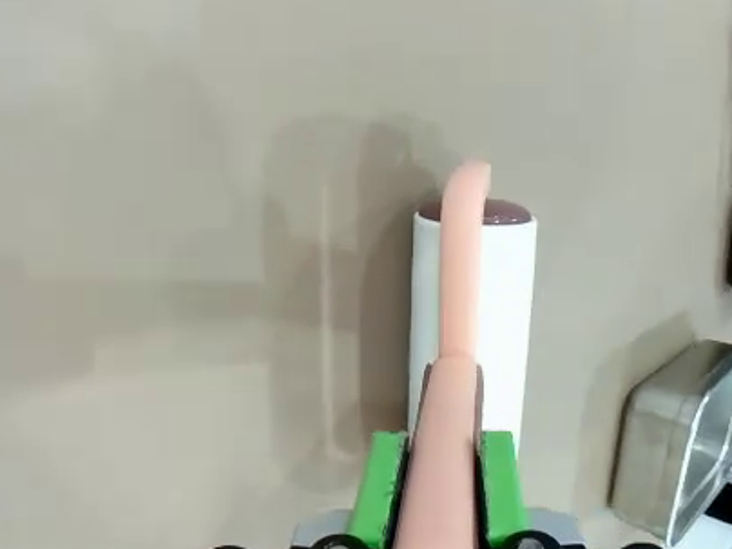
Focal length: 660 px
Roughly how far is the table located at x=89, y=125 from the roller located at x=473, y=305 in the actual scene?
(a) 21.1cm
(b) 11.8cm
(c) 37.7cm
b
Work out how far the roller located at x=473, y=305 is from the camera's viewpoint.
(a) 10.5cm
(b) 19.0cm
b
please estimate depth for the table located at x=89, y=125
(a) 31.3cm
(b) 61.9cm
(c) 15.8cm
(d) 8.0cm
c
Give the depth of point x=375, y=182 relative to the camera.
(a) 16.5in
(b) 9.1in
b
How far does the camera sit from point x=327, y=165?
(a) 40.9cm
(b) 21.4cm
b
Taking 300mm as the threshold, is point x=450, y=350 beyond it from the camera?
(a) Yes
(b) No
b
